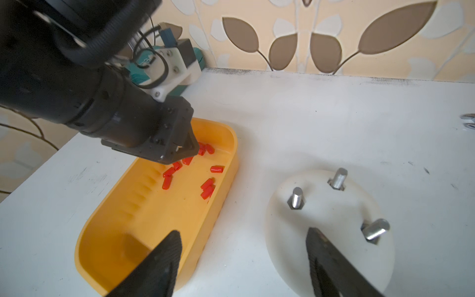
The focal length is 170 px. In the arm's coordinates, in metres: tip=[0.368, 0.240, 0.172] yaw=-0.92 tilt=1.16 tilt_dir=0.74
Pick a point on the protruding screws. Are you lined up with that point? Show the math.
Protruding screws: at (297, 197)
Spot straight below the gripper: (266, 270)
Error right in the picture ≈ 0.039 m
Error up in the picture ≈ 0.035 m
Picture right, in the arm's axes = (cos(yaw), sin(yaw)) = (cos(-0.92), sin(-0.92)) = (0.606, -0.796)
Picture up, in the arm's axes = (-sin(yaw), cos(yaw)) = (0.796, 0.606)
Move = error right * picture right + error up * picture up = 0.039 * (0.606, -0.796) + 0.035 * (0.796, 0.606) = (0.051, -0.010) m
Target = tip + move = (0.368, 0.240) + (0.051, -0.010) = (0.419, 0.230) m
Distance to move = sqrt(0.051^2 + (-0.010)^2) = 0.052 m
Lined up (within 0.02 m)? 0.052 >= 0.02, so no
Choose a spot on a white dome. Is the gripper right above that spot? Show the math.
White dome: at (331, 205)
Spot straight below the gripper: (266, 270)
Error right in the picture ≈ 0.066 m
Error up in the picture ≈ 0.030 m
Picture right, in the arm's axes = (cos(yaw), sin(yaw)) = (cos(-0.92), sin(-0.92)) = (0.606, -0.796)
Picture up, in the arm's axes = (-sin(yaw), cos(yaw)) = (0.796, 0.606)
Move = error right * picture right + error up * picture up = 0.066 * (0.606, -0.796) + 0.030 * (0.796, 0.606) = (0.064, -0.034) m
Target = tip + move = (0.368, 0.240) + (0.064, -0.034) = (0.432, 0.206) m
Distance to move = sqrt(0.064^2 + (-0.034)^2) = 0.072 m
Lined up (within 0.02 m)? 0.072 >= 0.02, so no
